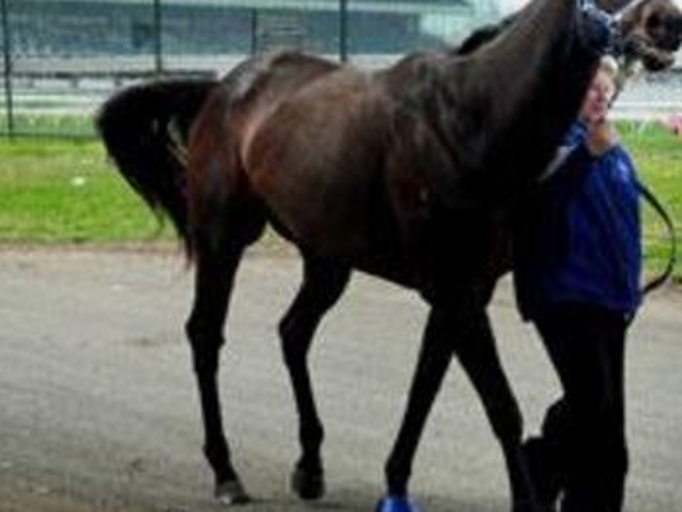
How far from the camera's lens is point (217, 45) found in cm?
3038

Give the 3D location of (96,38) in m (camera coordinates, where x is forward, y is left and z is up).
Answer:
(34.75, 4.01, 3.58)

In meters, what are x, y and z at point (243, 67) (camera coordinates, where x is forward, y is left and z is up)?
(9.10, 0.42, 0.81)

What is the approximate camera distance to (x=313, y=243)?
26.7 feet

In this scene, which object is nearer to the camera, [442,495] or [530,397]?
[442,495]

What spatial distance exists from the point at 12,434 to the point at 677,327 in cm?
495

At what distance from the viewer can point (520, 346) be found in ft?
40.2

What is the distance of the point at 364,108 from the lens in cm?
795

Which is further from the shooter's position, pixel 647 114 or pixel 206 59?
pixel 206 59

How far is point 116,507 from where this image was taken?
8094mm

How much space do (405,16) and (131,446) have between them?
2179 cm

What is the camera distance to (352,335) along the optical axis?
500 inches

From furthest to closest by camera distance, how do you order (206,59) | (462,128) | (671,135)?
1. (206,59)
2. (671,135)
3. (462,128)

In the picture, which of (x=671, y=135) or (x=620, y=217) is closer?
(x=620, y=217)

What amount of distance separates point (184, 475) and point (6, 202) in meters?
14.6

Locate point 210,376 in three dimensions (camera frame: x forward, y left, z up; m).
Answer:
(8.80, 0.54, -0.50)

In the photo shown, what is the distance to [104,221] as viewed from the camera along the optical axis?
20712mm

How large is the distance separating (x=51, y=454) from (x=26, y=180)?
617 inches

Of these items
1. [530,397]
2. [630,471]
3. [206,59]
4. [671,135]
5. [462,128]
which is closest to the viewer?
[462,128]

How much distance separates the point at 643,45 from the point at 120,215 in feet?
47.9

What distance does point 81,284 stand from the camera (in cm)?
1584

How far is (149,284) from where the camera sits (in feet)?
51.9

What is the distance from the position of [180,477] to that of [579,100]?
2.50 m
